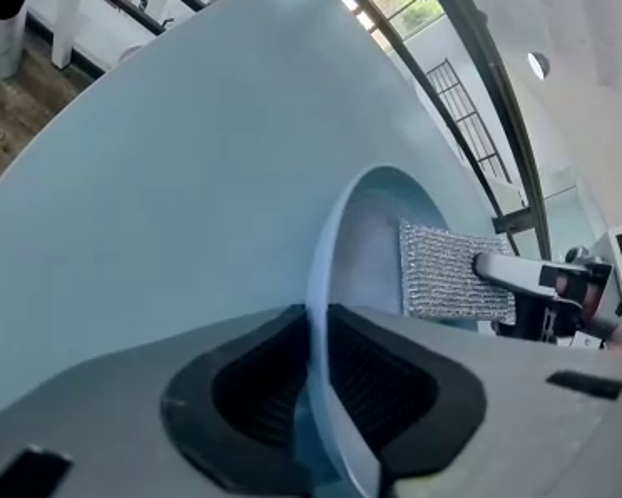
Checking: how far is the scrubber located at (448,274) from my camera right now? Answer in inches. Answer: 8.4 in
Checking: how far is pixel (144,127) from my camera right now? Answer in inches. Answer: 3.6 in
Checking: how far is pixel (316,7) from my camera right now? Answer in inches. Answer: 10.5 in
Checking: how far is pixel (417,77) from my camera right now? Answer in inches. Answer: 25.2 in
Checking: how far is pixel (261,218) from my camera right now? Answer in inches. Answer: 5.3 in
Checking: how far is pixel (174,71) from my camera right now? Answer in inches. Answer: 4.1 in
